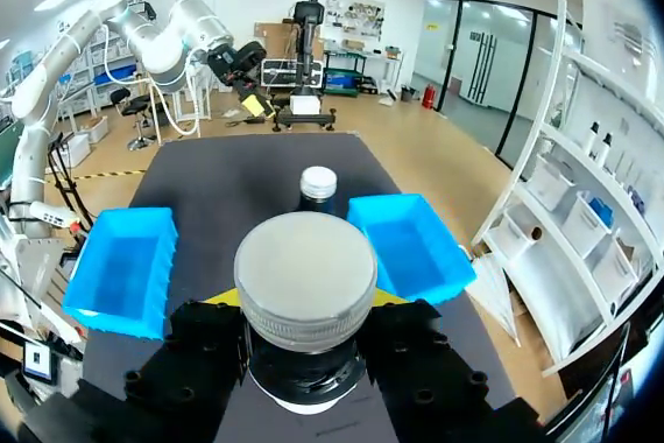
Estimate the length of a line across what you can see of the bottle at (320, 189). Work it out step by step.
True span ~ 4.0 cm
Endpoints: (300, 188), (335, 191)
Span in the image = sqrt((335 - 300)**2 + (191 - 188)**2) = 35 px
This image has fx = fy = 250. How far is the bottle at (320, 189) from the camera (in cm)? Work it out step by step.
Depth = focal length * true span / span in the image = 250 * 4.0 / 35 = 28.6 cm
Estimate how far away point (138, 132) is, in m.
2.302
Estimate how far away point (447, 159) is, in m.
2.504
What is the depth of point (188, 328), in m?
0.067
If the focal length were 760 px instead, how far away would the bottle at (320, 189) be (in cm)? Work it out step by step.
Depth = focal length * true span / span in the image = 760 * 4.0 / 35 = 86.9 cm
